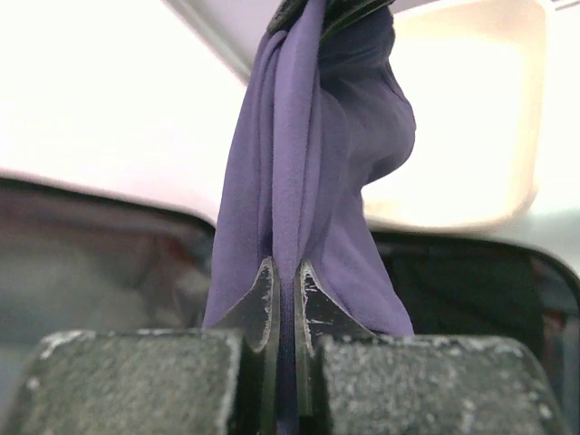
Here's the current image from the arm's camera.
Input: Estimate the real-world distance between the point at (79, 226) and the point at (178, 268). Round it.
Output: 15 cm
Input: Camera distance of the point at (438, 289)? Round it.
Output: 41 cm
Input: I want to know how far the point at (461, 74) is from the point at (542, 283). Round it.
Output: 33 cm
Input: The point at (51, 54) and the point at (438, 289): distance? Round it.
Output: 56 cm
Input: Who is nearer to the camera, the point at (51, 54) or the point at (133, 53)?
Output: the point at (51, 54)
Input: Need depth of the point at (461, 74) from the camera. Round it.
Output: 53 cm
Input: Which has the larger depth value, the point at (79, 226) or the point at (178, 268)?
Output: the point at (178, 268)
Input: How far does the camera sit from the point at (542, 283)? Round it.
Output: 36 cm
